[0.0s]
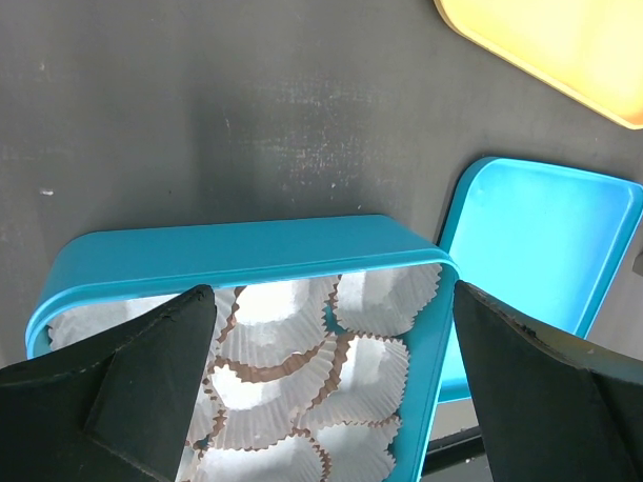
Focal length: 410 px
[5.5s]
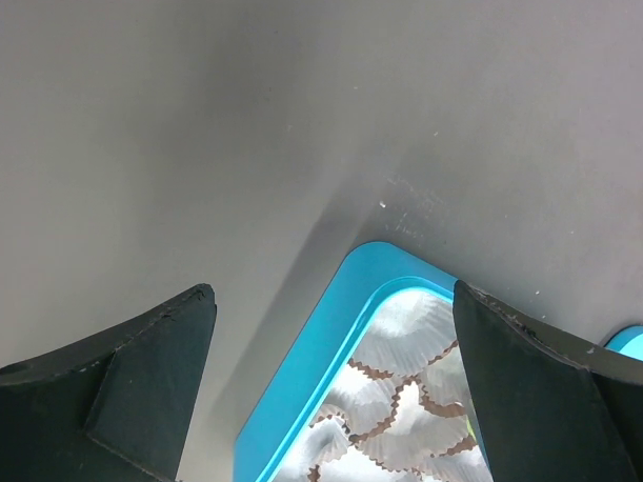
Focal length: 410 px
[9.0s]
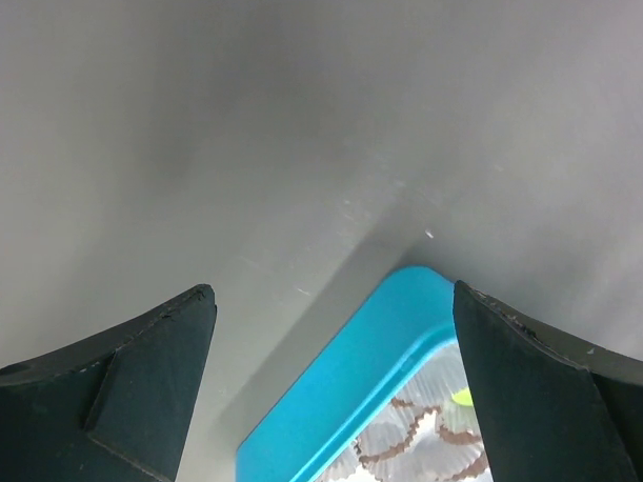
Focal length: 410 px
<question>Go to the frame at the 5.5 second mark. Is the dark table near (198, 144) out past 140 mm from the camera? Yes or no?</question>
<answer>Yes</answer>
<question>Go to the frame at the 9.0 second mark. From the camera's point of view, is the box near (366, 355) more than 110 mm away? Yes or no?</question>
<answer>Yes</answer>
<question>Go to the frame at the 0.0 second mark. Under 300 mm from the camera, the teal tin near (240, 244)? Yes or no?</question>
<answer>Yes</answer>
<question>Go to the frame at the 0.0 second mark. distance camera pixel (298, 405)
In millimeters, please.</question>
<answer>The camera sees pixel (298, 405) at a depth of 228 mm.</answer>
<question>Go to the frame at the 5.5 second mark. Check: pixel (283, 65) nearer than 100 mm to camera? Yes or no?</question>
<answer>No</answer>
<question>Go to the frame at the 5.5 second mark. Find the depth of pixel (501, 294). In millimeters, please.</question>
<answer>The distance from the camera to pixel (501, 294) is 268 mm.</answer>
